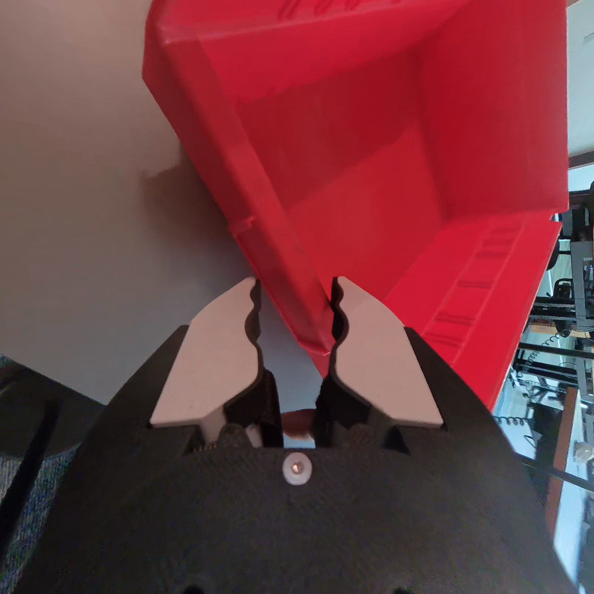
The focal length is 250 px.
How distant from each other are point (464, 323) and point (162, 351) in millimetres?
195

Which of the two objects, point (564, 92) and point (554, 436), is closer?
point (564, 92)

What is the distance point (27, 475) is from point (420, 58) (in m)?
0.765

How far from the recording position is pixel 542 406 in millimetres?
1123

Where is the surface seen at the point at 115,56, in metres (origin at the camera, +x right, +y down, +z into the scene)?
(-0.081, -0.107, 0.111)

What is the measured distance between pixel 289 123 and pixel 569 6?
4821 millimetres

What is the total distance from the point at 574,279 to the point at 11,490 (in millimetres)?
2776

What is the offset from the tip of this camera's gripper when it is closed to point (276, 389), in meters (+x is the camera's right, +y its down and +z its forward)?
(-0.014, 0.072, 0.026)

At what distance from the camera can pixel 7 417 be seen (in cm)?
54.0

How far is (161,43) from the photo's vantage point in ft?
0.245

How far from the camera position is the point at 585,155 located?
10.984 ft

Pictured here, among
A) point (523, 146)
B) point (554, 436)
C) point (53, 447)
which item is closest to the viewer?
point (523, 146)

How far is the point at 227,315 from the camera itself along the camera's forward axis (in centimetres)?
9.8

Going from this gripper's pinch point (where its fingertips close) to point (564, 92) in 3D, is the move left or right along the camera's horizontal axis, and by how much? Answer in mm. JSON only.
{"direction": "right", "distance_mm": 213}

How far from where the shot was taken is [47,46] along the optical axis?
0.321 ft

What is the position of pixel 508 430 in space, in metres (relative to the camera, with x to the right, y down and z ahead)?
(1.775, 1.122, 2.094)

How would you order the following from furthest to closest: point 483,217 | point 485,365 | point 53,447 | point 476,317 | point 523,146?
point 53,447
point 483,217
point 523,146
point 476,317
point 485,365

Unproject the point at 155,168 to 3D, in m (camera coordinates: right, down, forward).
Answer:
(-0.069, -0.063, 0.122)

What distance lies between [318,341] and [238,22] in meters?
0.132

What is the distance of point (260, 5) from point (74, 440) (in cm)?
92.2

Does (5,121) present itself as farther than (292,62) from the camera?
No

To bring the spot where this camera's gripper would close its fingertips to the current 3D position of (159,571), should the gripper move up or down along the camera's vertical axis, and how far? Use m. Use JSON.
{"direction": "down", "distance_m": 0.050}

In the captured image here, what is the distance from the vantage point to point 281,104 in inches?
6.19

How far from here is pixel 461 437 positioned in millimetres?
59

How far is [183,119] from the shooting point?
9.0 cm

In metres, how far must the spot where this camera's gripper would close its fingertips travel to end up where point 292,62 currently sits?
0.117

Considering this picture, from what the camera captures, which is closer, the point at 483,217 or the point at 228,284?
the point at 228,284
